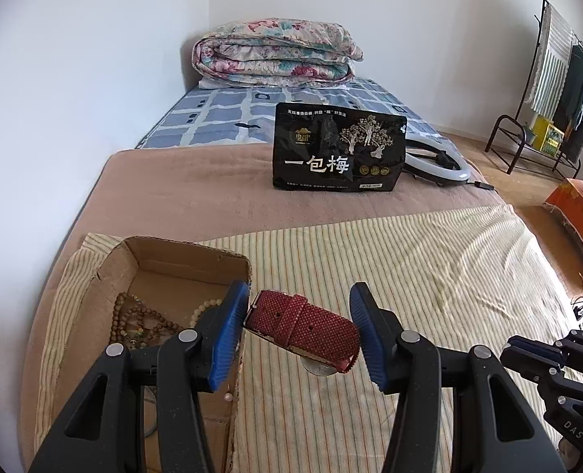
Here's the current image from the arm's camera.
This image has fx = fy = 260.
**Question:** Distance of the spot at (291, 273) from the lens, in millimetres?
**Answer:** 326 mm.

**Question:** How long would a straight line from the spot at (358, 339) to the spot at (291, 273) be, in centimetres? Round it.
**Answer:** 23 cm.

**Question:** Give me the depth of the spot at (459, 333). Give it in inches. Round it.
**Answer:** 11 in.

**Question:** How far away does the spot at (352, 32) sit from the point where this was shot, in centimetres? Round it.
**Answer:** 114 cm.

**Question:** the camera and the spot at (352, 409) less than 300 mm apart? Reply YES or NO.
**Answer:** YES.

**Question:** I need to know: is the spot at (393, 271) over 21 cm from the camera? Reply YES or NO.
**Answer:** YES.

